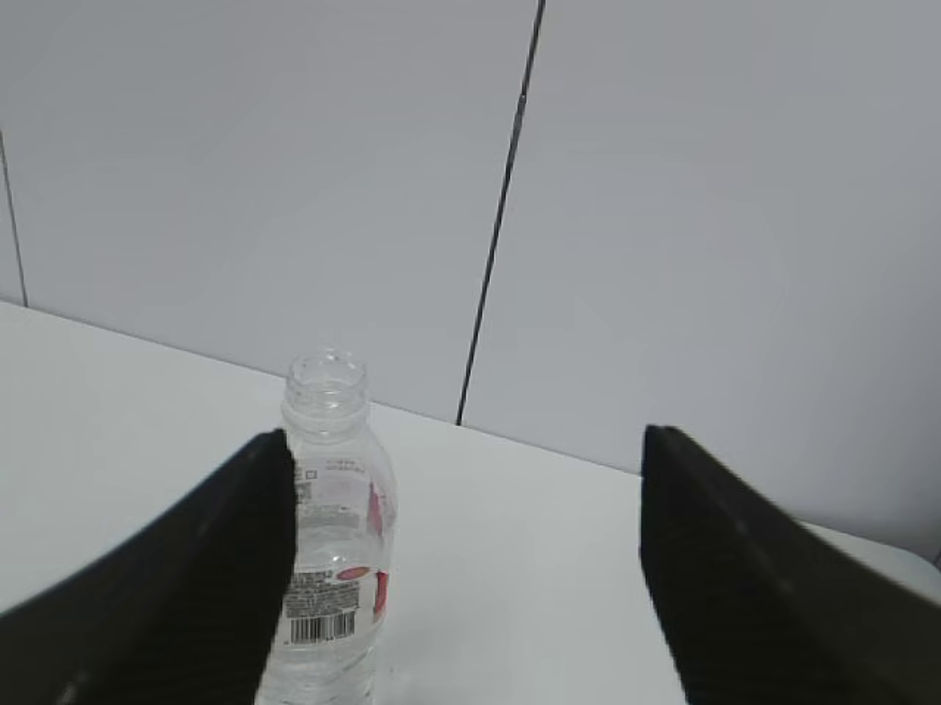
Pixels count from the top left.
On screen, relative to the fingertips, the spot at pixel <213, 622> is lower.
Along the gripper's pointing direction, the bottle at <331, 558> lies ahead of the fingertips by 11.2 cm.
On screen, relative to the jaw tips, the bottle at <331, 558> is lower.
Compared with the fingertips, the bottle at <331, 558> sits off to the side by 4.9 cm left.
